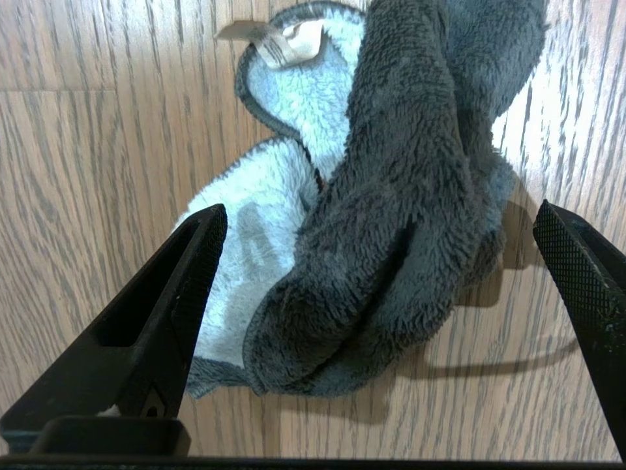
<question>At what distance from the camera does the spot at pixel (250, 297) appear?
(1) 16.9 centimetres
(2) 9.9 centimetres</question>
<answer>1</answer>
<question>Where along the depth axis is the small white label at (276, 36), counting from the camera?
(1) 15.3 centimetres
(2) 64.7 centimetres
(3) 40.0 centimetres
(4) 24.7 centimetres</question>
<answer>1</answer>
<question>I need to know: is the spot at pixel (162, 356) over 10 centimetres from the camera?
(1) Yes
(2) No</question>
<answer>2</answer>
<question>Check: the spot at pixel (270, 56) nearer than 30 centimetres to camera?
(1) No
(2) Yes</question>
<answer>2</answer>
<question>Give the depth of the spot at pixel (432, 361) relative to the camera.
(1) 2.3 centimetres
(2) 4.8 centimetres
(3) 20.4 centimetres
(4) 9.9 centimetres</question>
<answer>3</answer>
